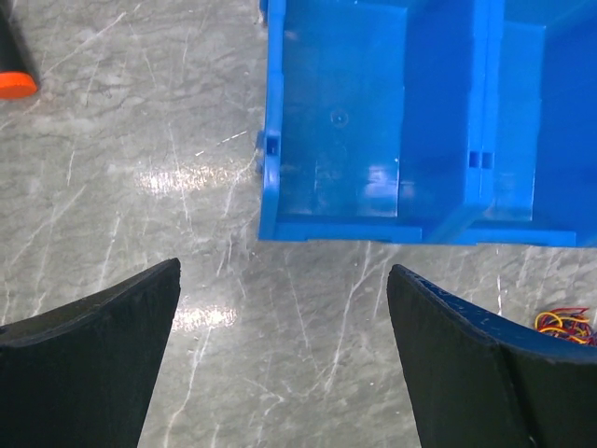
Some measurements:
The depth at the surface at 519,18 is 0.351m.
The surface at 151,364 sits 0.121m from the camera.
From the viewpoint of this photo, the surface at 324,113 is 0.338m away.
The surface at 333,121 is at a depth of 0.340m.
